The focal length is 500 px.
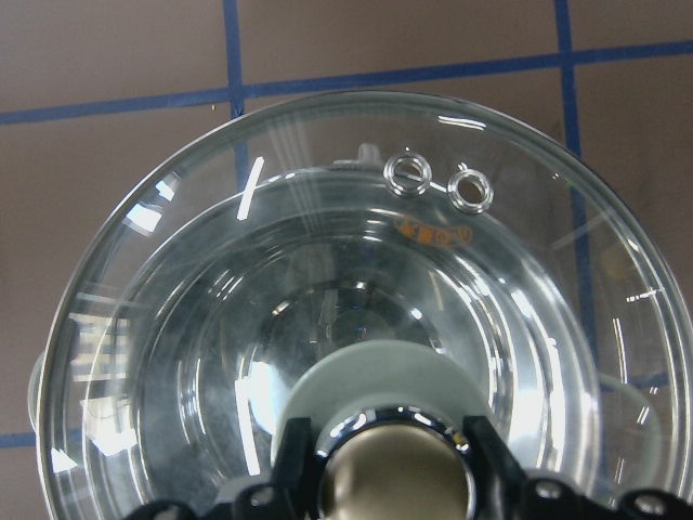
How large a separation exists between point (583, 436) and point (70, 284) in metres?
0.207

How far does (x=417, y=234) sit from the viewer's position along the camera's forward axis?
0.680ft

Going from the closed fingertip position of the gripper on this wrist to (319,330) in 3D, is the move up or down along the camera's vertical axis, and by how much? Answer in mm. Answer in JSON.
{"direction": "up", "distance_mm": 27}

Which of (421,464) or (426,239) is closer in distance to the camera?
(421,464)

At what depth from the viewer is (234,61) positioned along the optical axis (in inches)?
14.23

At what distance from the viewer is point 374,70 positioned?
0.360m

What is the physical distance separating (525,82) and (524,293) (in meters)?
0.215

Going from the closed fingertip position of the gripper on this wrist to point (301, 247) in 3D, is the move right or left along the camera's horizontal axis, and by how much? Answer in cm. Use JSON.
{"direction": "left", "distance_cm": 3.3}

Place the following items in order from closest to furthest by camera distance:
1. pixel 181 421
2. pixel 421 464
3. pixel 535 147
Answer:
1. pixel 421 464
2. pixel 535 147
3. pixel 181 421

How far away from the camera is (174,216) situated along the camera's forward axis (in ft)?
0.644

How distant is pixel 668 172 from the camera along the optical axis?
356 millimetres

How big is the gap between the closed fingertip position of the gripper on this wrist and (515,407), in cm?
8.0

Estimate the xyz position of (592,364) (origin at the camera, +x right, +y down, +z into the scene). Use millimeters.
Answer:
(94, 43, 197)

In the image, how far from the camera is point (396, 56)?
36.0cm

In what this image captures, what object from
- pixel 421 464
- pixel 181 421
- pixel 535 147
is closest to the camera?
pixel 421 464

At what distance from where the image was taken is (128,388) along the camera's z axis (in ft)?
0.642

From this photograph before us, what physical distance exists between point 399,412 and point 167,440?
11.8cm

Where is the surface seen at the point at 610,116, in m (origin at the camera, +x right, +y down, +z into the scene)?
(0.184, -0.100, 0.357)

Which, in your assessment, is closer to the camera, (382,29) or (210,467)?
(210,467)

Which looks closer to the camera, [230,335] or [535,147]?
[535,147]

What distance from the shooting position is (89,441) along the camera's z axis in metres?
0.186

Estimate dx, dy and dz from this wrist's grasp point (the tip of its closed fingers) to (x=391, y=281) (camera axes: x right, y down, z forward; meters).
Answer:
(0.006, -0.049, 0.060)

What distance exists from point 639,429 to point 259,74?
316 mm

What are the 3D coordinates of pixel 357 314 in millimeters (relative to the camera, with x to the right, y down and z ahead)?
(2, 26, 225)

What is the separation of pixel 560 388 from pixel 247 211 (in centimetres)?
14.7

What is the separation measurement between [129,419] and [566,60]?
356 millimetres

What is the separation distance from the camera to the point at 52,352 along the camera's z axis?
7.17 inches
